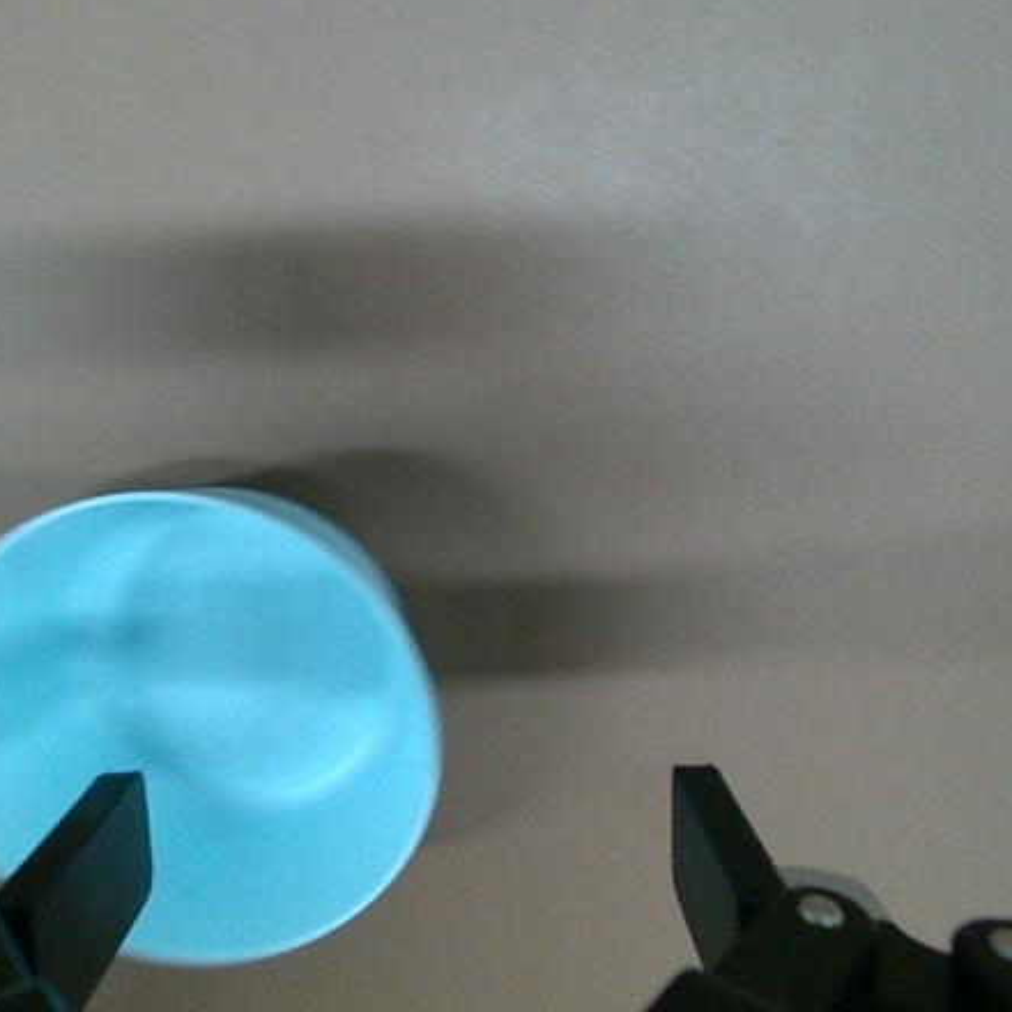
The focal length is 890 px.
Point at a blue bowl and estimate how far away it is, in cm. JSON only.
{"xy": [205, 642], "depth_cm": 24.9}
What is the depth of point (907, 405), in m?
0.23
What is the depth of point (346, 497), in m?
0.24
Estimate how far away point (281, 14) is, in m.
0.21
